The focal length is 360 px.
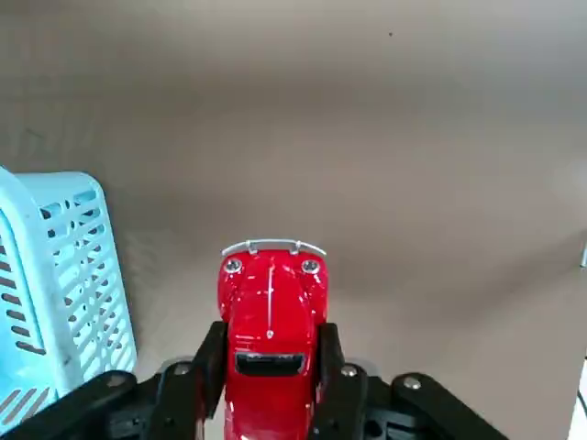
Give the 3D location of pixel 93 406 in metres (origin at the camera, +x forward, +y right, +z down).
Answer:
(0.091, -0.052, 0.047)

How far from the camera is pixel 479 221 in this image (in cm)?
43.0

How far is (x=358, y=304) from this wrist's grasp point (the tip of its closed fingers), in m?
0.312

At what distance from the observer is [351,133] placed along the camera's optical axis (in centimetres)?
39.7

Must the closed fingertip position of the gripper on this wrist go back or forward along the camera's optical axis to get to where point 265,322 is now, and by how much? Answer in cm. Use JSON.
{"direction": "back", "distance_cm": 2.6}

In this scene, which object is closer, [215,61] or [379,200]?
[215,61]

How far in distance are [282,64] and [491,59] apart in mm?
227

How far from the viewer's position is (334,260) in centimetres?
43.4

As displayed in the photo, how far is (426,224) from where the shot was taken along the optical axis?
42.8cm

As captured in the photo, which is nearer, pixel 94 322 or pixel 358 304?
pixel 94 322

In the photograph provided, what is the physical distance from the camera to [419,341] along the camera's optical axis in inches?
18.48

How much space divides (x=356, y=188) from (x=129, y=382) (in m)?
0.344

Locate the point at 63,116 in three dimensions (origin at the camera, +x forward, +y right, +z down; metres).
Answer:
(0.378, -0.248, -0.116)

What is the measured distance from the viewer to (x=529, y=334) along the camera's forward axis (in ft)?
1.555

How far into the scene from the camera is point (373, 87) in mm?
386

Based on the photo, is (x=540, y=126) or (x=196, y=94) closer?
(x=196, y=94)

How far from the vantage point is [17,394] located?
1.417 feet

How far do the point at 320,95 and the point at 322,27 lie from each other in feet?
0.224

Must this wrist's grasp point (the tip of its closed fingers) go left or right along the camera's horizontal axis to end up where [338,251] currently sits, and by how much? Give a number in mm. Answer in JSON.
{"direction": "right", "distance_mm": 61}

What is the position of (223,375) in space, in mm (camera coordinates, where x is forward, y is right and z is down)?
(130, -26, 55)

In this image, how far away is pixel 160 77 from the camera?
1.222 ft

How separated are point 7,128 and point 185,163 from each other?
0.190 meters

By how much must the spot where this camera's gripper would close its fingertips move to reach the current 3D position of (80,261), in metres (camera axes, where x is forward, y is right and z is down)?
(0.172, -0.191, -0.017)

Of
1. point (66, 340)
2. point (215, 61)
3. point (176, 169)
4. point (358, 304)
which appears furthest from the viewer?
point (358, 304)

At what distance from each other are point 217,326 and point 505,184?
0.407m

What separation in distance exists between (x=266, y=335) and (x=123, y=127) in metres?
0.343

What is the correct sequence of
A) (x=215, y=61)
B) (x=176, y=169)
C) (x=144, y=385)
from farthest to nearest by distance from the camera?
(x=176, y=169), (x=215, y=61), (x=144, y=385)
